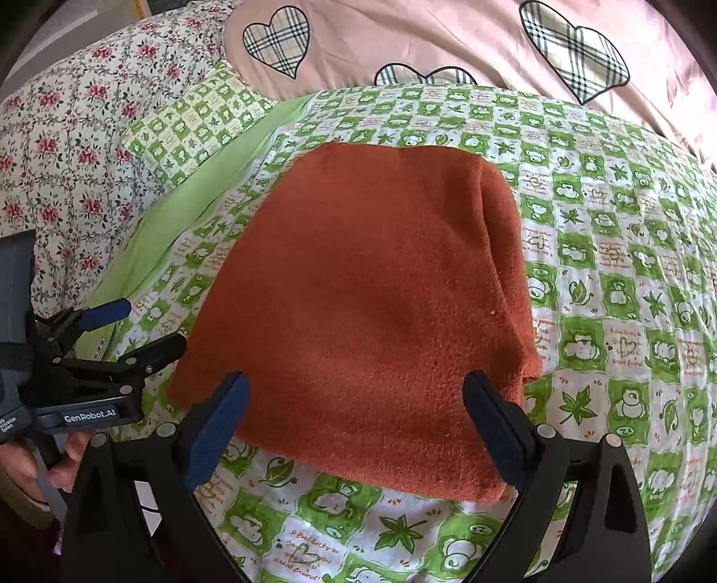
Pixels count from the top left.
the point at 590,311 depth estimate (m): 0.149
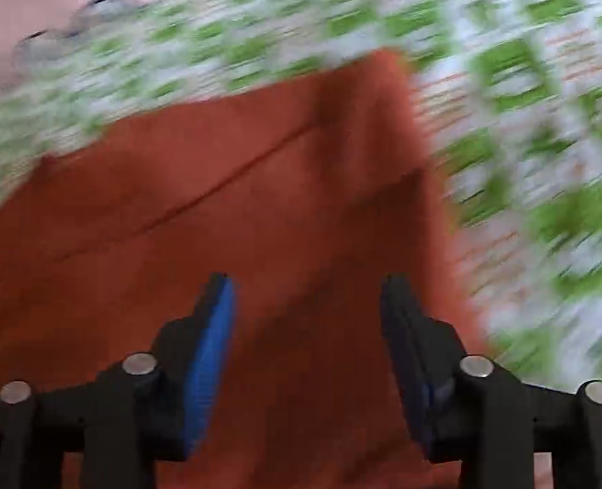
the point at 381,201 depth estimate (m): 0.185
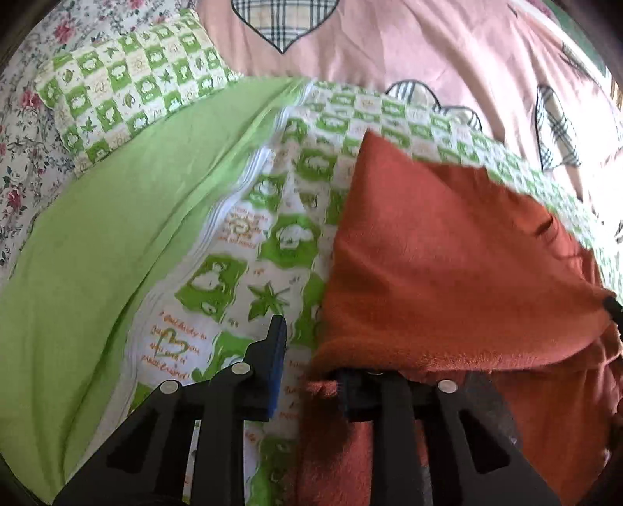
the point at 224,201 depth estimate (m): 0.193
